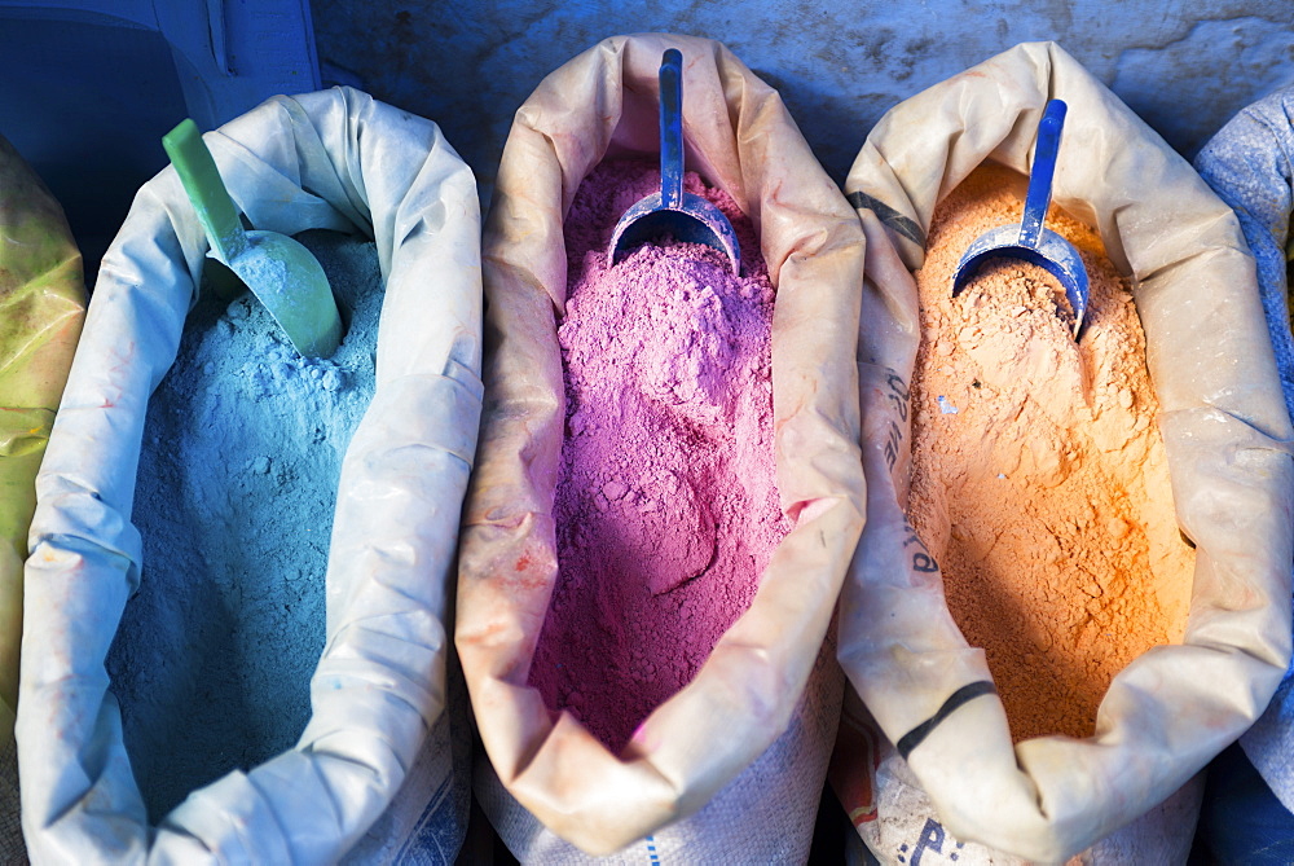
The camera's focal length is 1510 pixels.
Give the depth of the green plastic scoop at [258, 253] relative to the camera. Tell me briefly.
About 1168 mm.
